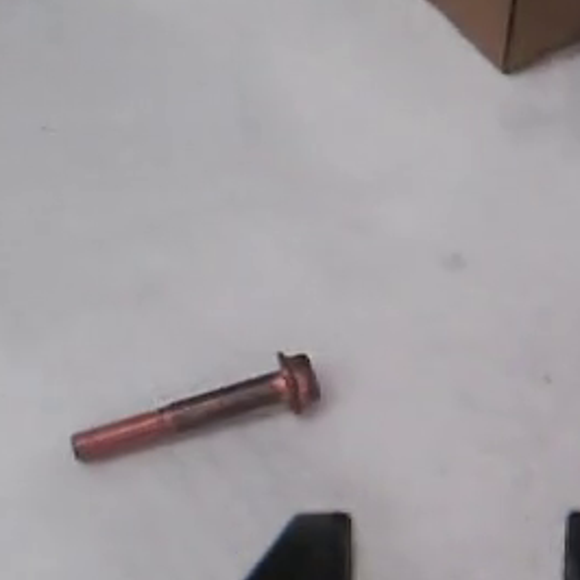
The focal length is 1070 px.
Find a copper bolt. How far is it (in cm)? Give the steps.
Location: (295, 387)
Edge pixels: (89, 462), (314, 374)
Span in pixels = sqrt((314 - 89)^2 + (462 - 374)^2) = 242 px
Physical span ≈ 7.1 cm
Distance = focal length * physical span / span in pixels = 1070 * 7.1 / 242 = 31.4 cm
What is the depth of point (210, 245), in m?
0.37
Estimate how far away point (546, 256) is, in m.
0.38
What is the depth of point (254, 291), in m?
0.36
